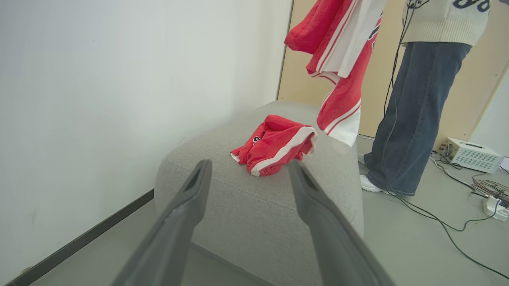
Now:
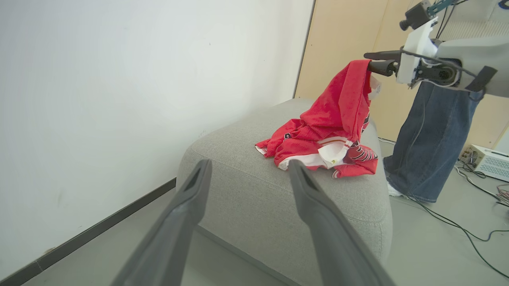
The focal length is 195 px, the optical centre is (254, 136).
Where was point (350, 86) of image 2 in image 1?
moved
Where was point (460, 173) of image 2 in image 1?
[438, 165]
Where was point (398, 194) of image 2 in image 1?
[378, 189]
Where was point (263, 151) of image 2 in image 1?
[237, 159]
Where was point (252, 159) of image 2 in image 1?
[227, 167]
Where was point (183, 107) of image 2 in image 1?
[160, 116]
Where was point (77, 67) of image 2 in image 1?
[44, 83]
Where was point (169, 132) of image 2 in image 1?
[148, 142]
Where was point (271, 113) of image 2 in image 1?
[250, 118]
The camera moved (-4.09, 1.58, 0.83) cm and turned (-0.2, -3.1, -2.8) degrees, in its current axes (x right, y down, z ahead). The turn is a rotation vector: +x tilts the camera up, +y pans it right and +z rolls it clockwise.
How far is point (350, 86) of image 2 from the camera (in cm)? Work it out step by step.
Same point in image 1: it moved, so can't triangulate
Depth ~ 37.4 cm
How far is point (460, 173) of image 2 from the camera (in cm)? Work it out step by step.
Same point in image 1: (438, 165)
Lens distortion: too large to triangulate
Depth ~ 135.7 cm
